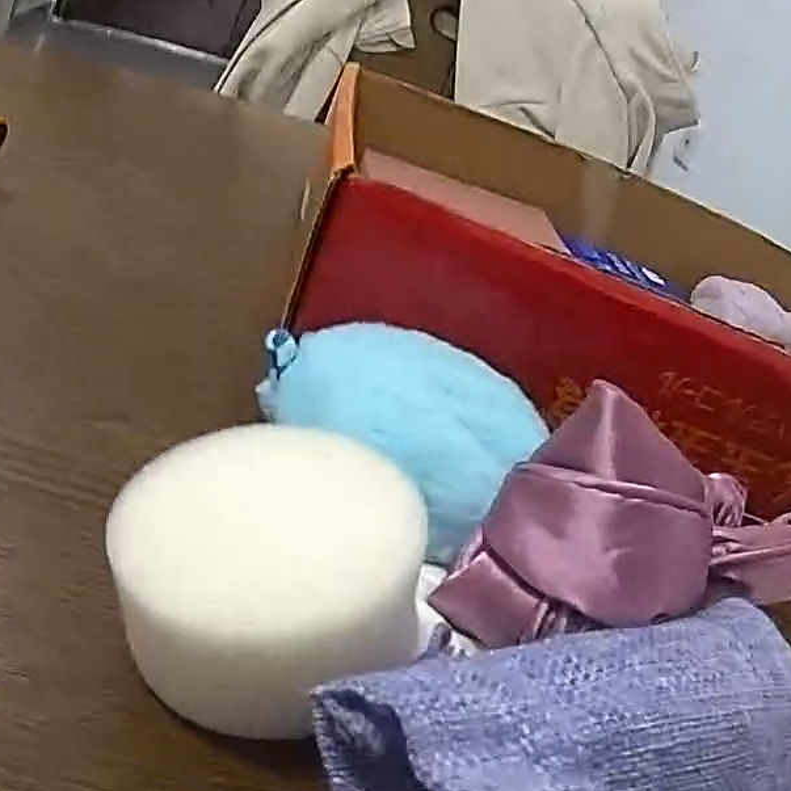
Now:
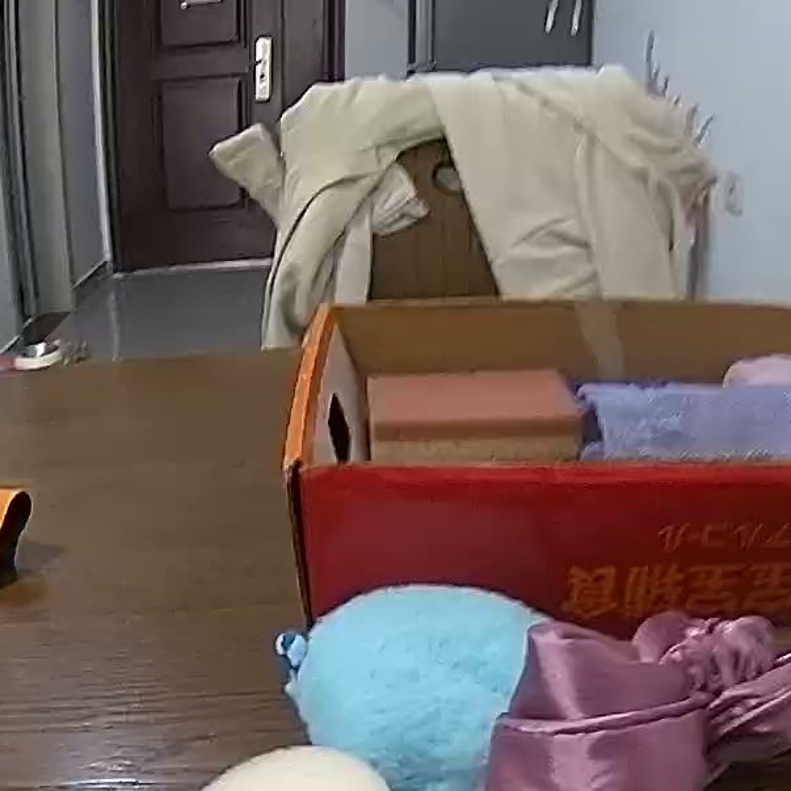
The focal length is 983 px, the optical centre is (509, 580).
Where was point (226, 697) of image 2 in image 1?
[173, 383]
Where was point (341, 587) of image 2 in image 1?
[344, 308]
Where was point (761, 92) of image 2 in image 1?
[754, 67]
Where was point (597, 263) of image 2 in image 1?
hidden
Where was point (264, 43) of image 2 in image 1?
out of view
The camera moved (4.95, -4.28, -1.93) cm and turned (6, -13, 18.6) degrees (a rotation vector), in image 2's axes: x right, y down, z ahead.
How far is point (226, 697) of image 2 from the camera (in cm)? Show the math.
In image 1: (173, 383)
Lens distortion: too large to triangulate
Depth by eye: about 31.3 cm
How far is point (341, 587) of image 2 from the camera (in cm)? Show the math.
In image 1: (344, 308)
Lens distortion: too large to triangulate
Depth by eye: about 31.7 cm
